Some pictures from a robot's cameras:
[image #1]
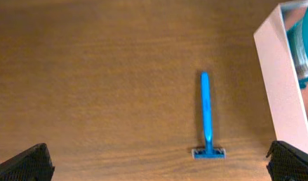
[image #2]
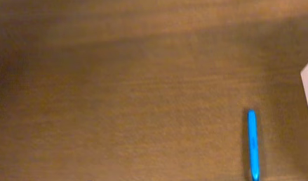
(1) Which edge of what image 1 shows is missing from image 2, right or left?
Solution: Right.
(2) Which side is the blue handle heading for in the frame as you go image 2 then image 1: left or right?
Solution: Left.
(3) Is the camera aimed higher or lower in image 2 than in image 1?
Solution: Higher.
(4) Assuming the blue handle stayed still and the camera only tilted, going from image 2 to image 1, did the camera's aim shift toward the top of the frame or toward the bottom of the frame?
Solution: Toward the bottom of the frame.
